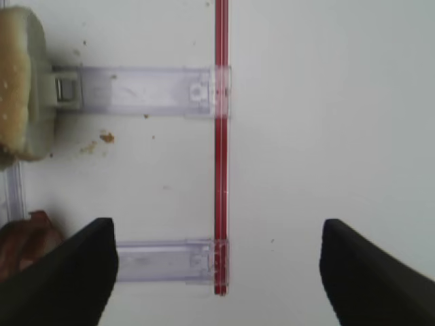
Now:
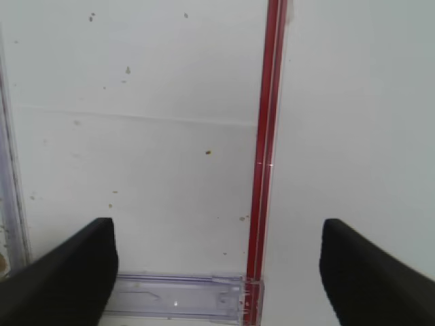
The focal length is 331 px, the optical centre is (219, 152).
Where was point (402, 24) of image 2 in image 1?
out of view
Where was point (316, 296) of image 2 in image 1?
[279, 89]
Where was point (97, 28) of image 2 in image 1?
out of view
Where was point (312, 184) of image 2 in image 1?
out of view
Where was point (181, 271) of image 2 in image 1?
[154, 66]
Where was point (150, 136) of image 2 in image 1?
out of view
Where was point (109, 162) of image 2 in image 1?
out of view
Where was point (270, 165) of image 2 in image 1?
out of view
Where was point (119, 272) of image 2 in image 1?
[96, 68]
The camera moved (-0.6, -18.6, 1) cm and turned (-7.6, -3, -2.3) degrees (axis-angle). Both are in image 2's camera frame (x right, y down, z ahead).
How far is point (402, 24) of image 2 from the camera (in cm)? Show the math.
Same point in image 1: out of view, so can't triangulate
Estimated depth ≈ 18.8 cm
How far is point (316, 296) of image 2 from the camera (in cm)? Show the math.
Same point in image 1: (279, 89)
Lens distortion: small
Corrected for the turn = (279, 89) rotated by (7.6, 3, 2.3) degrees = (303, 44)
Shift in y = 44 - 296 = -252 px
Pixels from centre = 44 - 152 = -108 px
Depth = (focal length · move down - pixels from centre · move ahead) / shift = (331 · (-18.6) - (-108) · 1) / (-252) = (-6156.6 - (-108)) / (-252) = -6048.6 / (-252) = 24.0 cm
